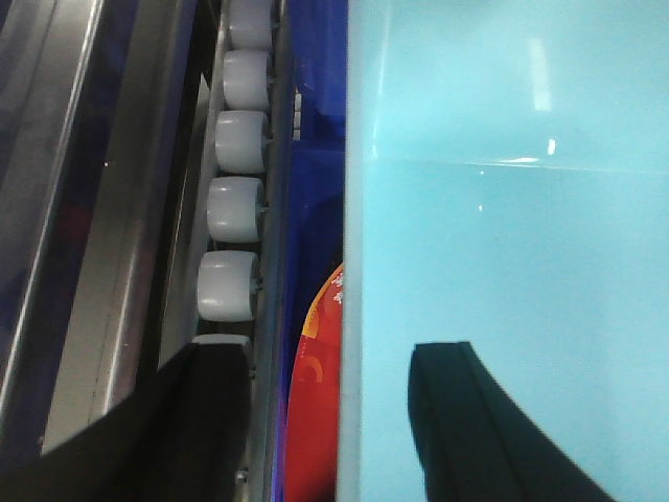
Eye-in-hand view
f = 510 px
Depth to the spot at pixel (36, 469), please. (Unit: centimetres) ~7 centimetres.
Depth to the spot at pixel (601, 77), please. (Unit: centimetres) ~23 centimetres.
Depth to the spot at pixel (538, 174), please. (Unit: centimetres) ~24 centimetres.
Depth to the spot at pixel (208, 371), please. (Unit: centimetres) ~10 centimetres.
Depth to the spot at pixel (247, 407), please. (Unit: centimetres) ~11 centimetres.
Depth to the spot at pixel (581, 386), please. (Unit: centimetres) ~22 centimetres.
